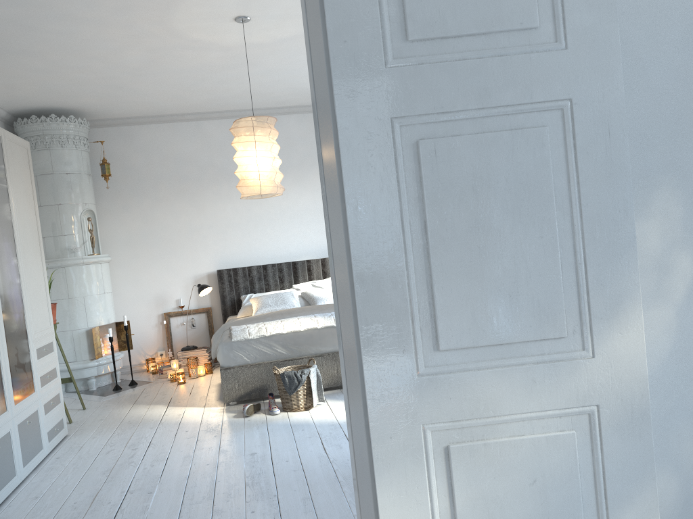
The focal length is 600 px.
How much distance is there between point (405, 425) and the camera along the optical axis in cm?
141

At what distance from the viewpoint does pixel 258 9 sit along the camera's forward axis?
4015 mm

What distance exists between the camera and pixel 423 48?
4.51 feet

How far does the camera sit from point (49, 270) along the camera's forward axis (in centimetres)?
587

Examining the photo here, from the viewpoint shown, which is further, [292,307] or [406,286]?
[292,307]

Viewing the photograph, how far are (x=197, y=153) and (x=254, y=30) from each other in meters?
2.66

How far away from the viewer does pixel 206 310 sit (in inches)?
269

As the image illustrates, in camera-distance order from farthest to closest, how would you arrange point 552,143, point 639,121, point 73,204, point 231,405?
point 73,204, point 231,405, point 639,121, point 552,143

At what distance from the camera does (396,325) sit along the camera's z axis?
1.40 m

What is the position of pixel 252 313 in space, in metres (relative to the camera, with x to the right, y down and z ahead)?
(-0.99, 0.45, 6.36)

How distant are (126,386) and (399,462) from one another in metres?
5.22

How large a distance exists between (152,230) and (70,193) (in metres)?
1.02

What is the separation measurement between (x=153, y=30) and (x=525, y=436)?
152 inches

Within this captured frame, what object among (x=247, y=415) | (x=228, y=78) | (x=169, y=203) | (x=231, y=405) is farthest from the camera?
(x=169, y=203)

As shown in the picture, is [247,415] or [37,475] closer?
[37,475]

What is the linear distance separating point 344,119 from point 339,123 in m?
0.01

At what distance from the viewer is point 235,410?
4653 millimetres

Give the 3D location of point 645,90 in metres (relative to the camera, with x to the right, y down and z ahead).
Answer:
(0.79, -0.47, 1.58)

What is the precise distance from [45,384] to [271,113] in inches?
157

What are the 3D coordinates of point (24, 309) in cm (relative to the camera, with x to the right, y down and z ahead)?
(-209, 26, 389)

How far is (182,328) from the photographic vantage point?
269 inches

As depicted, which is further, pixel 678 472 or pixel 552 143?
pixel 678 472

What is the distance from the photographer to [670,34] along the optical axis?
5.22 ft
